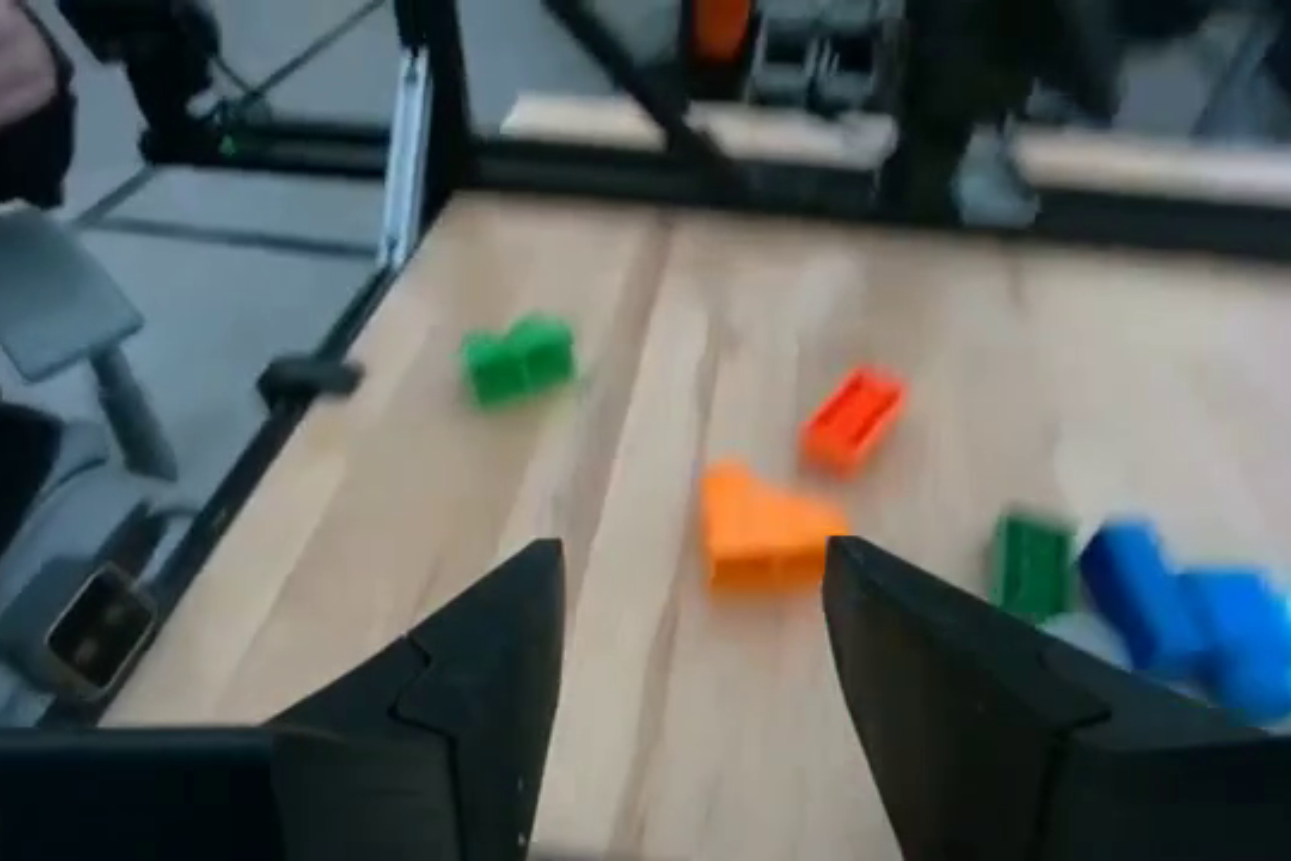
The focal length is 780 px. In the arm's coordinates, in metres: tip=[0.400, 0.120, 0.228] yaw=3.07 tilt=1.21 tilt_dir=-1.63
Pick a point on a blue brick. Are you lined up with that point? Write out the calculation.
Blue brick: pixel (1127, 575)
Where the gripper would land, going straight down: below the picture
Error right in the picture ≈ 0.203 m
Error up in the picture ≈ 0.141 m
Picture right, in the arm's axes = (cos(yaw), sin(yaw)) = (cos(3.07), sin(3.07)) = (-0.997, 0.072)
Picture up, in the arm's axes = (-sin(yaw), cos(yaw)) = (-0.072, -0.997)
Move = error right × picture right + error up × picture up = 0.203 × (-0.997, 0.072) + 0.141 × (-0.072, -0.997) = (-0.213, -0.126) m
Goal = tip + move = (0.400, 0.120) + (-0.213, -0.126) = (0.187, -0.006) m
Length of the move = √((-0.213)² + (-0.126)²) = 0.247 m
Lined up (within 0.02 m)? 0.247 ≥ 0.02, so no
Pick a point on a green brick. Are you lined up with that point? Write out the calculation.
Green brick: pixel (1031, 575)
Where the gripper would land, going straight down: below the picture
Error right in the picture ≈ 0.165 m
Error up in the picture ≈ 0.145 m
Picture right, in the arm's axes = (cos(yaw), sin(yaw)) = (cos(3.07), sin(3.07)) = (-0.997, 0.072)
Picture up, in the arm's axes = (-sin(yaw), cos(yaw)) = (-0.072, -0.997)
Move = error right × picture right + error up × picture up = 0.165 × (-0.997, 0.072) + 0.145 × (-0.072, -0.997) = (-0.175, -0.133) m
Goal = tip + move = (0.400, 0.120) + (-0.175, -0.133) = (0.225, -0.013) m
Length of the move = √((-0.175)² + (-0.133)²) = 0.220 m
Lined up (within 0.02 m)? 0.220 ≥ 0.02, so no
